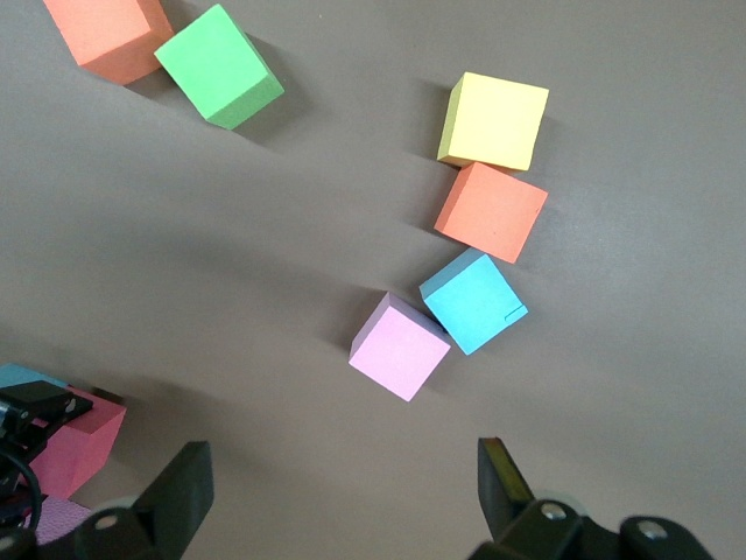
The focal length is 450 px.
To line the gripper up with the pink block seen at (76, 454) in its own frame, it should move 0.237 meters to the left and 0.107 meters down.
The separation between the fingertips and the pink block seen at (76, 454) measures 0.327 meters.
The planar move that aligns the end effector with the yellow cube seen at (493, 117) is 0.099 meters to the right and 0.160 meters up.
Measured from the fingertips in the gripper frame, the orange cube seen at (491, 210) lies 0.101 meters to the right, 0.093 meters up and 0.192 meters forward.
